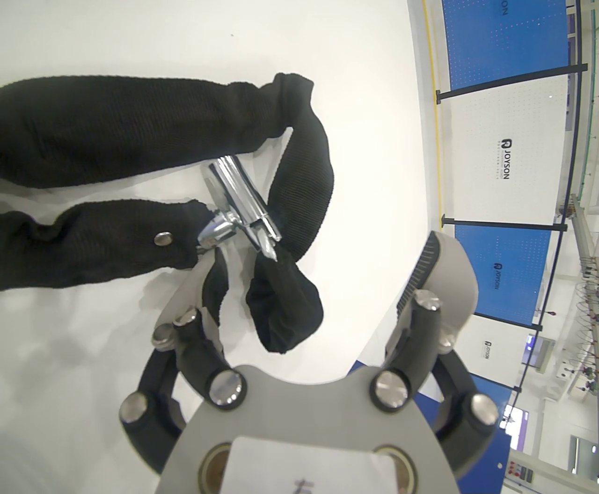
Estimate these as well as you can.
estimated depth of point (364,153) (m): 0.2
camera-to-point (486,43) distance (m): 1.9
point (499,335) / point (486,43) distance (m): 3.6
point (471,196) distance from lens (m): 2.6
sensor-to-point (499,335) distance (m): 3.0
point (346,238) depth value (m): 0.2
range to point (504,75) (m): 1.9
